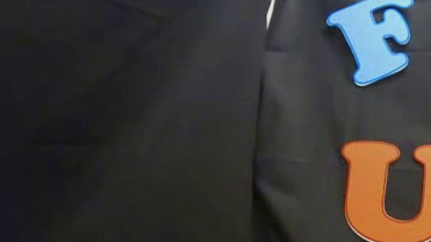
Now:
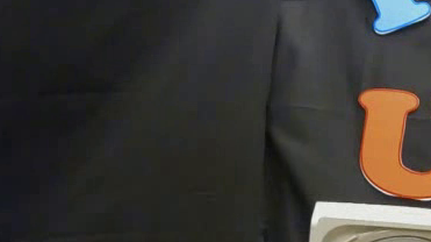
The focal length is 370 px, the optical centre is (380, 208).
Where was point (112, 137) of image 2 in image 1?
[106, 189]
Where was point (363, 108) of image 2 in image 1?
[346, 160]
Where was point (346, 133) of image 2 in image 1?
[331, 185]
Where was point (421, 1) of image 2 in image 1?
[398, 52]
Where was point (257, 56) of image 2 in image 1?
[242, 108]
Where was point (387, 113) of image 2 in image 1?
[369, 164]
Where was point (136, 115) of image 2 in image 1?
[129, 167]
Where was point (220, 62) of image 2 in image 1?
[207, 114]
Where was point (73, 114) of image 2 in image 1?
[69, 165]
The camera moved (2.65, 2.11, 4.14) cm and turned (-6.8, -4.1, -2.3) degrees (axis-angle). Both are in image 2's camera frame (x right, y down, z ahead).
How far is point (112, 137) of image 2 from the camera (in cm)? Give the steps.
In image 1: (106, 189)
Lens distortion: too large to triangulate
Depth by eye ≈ 56.3 cm
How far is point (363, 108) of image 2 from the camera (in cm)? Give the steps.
In image 1: (346, 160)
Lens distortion: too large to triangulate
Depth by eye ≈ 87.8 cm
